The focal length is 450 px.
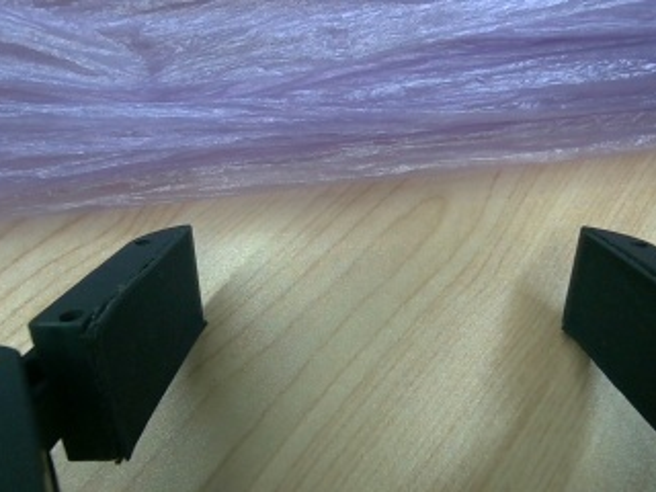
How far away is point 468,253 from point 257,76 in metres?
0.083

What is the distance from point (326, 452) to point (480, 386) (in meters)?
0.035

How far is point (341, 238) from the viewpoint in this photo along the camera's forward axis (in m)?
0.111

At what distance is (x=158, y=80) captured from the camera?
0.137m

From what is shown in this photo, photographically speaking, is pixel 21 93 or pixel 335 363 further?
pixel 21 93

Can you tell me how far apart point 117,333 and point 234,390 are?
0.039m

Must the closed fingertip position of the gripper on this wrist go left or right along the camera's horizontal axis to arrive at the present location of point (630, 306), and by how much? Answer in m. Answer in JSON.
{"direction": "right", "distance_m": 0.032}

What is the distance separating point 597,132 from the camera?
0.124 m

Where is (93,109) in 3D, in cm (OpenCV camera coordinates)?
(-6.9, -4.0, 13.3)

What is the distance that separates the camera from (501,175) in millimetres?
119

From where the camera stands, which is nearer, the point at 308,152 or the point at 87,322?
the point at 87,322

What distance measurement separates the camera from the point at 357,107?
5.14 inches

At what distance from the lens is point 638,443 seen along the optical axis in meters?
0.088

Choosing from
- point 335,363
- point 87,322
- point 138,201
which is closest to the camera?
point 87,322

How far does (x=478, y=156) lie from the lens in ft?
0.398

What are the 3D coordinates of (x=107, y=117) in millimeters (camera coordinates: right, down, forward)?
(-64, -37, 131)

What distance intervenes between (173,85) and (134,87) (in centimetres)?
1.2

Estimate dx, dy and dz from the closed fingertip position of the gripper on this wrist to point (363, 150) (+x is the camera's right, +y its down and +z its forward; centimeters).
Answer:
(-0.5, -3.4, 1.1)

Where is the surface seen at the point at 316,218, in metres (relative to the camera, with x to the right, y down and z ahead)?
(-0.003, -0.007, 0.114)

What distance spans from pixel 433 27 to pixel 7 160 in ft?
0.439

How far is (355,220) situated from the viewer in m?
0.114

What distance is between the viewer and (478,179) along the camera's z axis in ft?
0.388

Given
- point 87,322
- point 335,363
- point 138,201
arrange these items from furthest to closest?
1. point 138,201
2. point 335,363
3. point 87,322

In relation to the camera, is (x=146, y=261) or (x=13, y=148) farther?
(x=13, y=148)

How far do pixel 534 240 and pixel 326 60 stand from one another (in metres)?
0.083

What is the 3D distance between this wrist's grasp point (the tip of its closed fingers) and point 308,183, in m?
0.032

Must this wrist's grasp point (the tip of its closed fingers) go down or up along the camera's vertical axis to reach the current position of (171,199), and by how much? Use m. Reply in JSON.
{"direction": "up", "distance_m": 0.020}
